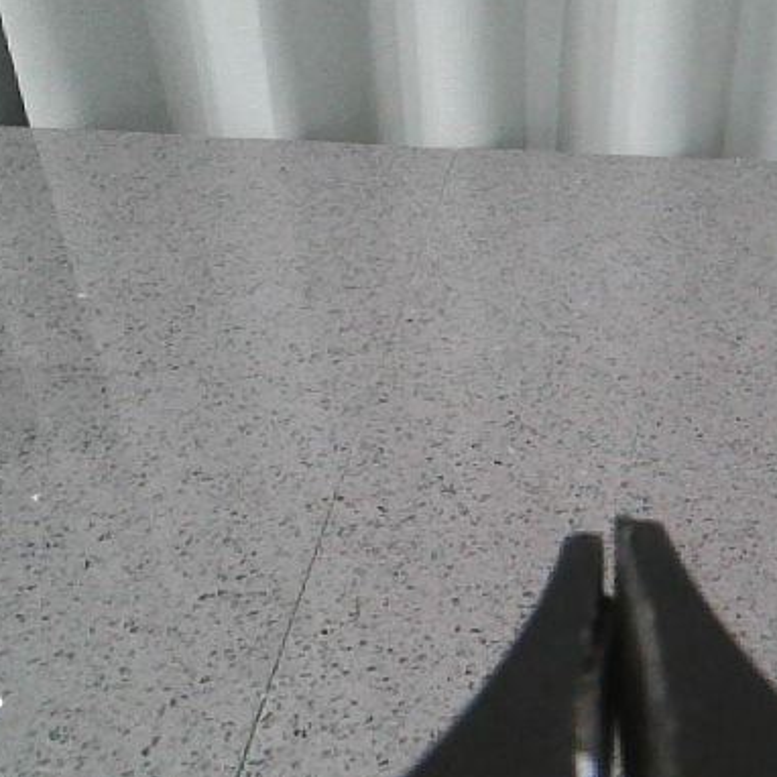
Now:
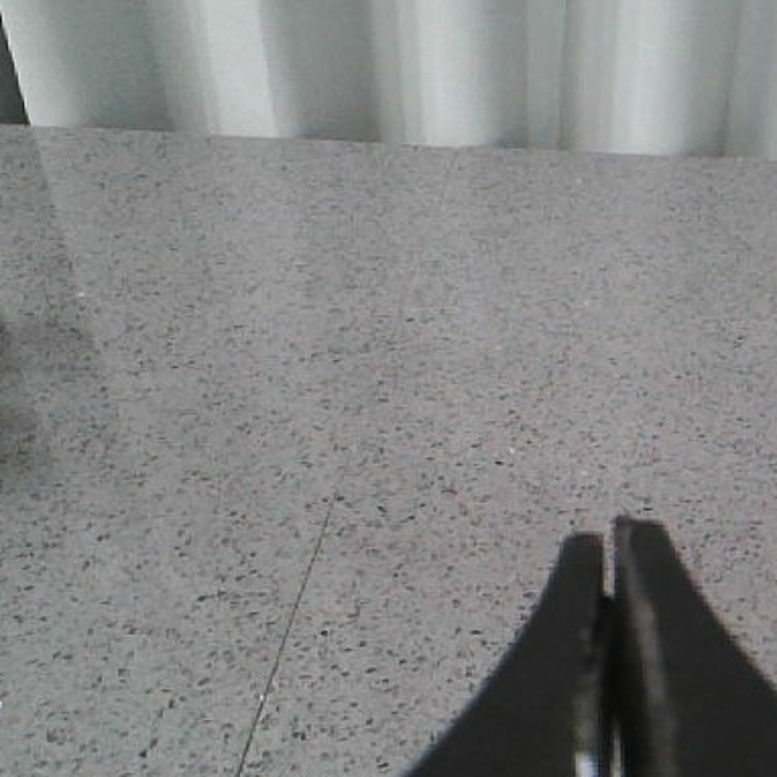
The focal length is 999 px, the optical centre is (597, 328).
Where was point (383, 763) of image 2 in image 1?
[383, 761]
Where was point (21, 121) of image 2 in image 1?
[21, 122]
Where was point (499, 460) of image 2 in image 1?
[498, 460]
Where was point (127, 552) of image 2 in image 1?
[128, 551]
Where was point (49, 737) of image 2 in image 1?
[52, 735]
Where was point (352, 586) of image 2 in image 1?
[353, 585]
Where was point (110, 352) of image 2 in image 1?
[111, 354]
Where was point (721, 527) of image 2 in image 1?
[719, 526]
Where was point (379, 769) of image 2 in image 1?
[380, 767]
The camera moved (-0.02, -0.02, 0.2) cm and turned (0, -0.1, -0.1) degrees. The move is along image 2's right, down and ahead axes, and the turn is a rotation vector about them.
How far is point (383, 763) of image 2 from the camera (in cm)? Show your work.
Same point in image 1: (383, 761)
Lens distortion: small
Without the rotation = (383, 761) rotated by (0, 0.1, 0.1) degrees = (384, 760)
Shift in y = 760 − 763 = -3 px, too small to triangulate
Estimated depth ≈ 29.2 cm
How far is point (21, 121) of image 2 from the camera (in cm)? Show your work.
Same point in image 1: (21, 122)
Lens distortion: small
Without the rotation = (21, 122) rotated by (0, 0.1, 0.1) degrees = (24, 121)
Shift in x = 24 − 21 = 3 px, too small to triangulate
Estimated depth ≈ 67.7 cm
